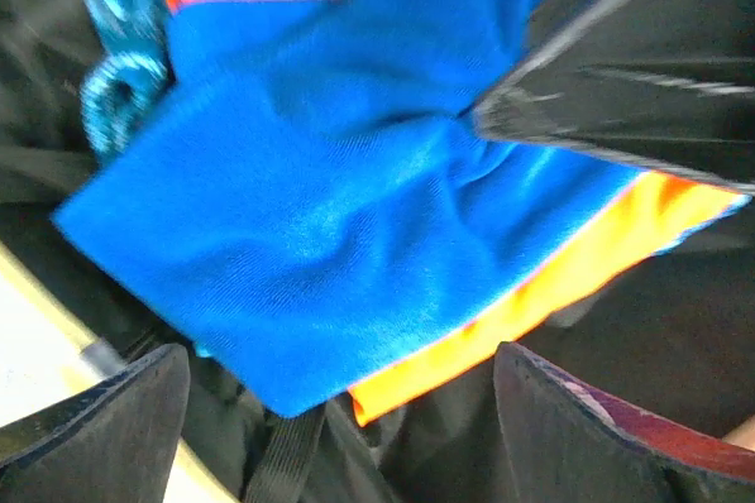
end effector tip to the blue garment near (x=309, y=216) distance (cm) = 8
